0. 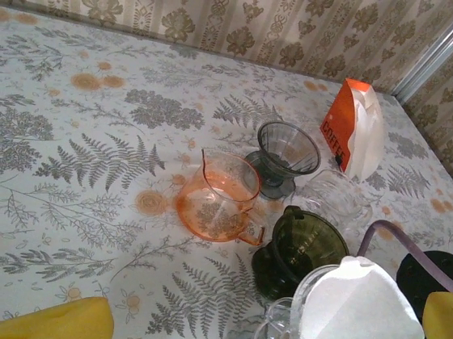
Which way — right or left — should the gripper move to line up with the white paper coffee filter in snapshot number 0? Right
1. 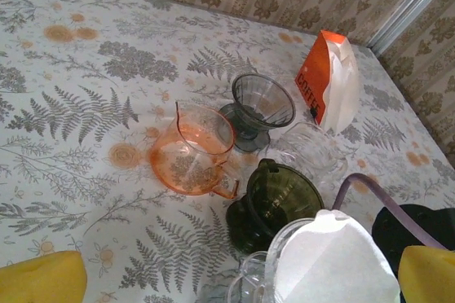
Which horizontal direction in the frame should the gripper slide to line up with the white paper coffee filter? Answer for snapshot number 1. Right
